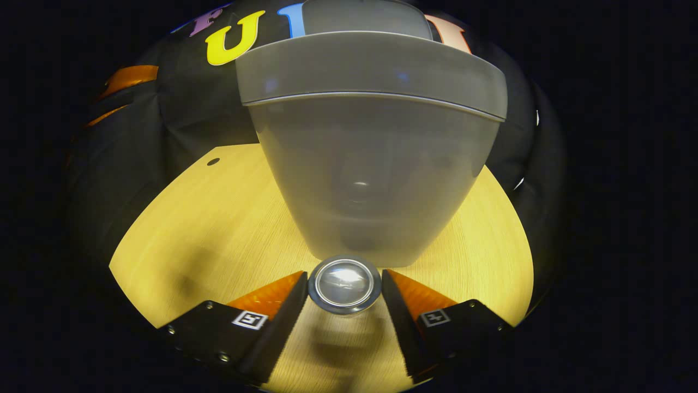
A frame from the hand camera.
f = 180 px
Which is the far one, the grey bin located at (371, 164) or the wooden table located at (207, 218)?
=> wooden table
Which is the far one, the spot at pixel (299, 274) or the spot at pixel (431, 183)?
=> spot at pixel (299, 274)
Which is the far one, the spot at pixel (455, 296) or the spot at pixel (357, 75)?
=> spot at pixel (455, 296)
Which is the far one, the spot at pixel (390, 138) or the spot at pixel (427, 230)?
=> spot at pixel (427, 230)
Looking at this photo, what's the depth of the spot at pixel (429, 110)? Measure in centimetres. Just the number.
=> 6.7
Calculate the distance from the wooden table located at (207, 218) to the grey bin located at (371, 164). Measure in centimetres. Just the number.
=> 38.5
